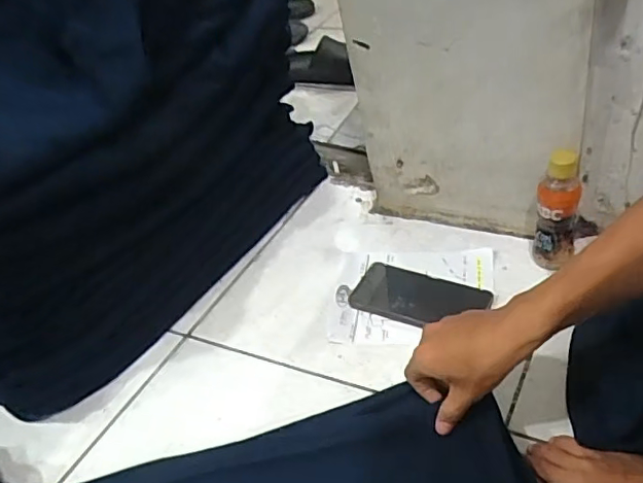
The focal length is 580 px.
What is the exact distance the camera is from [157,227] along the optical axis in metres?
0.745

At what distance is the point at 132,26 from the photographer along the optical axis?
64.7 cm

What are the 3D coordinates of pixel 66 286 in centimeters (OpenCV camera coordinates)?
(-26.2, 5.2, 65.9)

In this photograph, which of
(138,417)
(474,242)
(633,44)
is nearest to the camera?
(633,44)

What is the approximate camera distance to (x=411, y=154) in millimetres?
755

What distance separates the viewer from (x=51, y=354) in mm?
661

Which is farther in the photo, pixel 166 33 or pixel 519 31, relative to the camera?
pixel 166 33

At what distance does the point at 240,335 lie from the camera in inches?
28.41

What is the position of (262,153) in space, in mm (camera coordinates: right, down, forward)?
(-80, -124, 891)

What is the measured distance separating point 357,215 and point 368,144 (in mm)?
119

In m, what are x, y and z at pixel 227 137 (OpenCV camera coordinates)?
(-0.123, -0.139, 0.850)

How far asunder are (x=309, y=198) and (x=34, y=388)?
0.436 meters

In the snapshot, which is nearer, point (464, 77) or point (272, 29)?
point (464, 77)

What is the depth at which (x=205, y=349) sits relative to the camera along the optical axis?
71.2 centimetres

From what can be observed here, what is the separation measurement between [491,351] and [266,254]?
442 millimetres

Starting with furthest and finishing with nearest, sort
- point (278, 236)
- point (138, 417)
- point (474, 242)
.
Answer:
1. point (278, 236)
2. point (474, 242)
3. point (138, 417)

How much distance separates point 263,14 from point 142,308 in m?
0.402

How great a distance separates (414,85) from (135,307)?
1.374 ft

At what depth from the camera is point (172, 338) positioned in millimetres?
739

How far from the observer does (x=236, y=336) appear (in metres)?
0.721

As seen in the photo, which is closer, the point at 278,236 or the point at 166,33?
the point at 166,33

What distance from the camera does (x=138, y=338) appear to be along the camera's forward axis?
729mm

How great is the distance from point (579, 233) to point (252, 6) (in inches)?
20.02
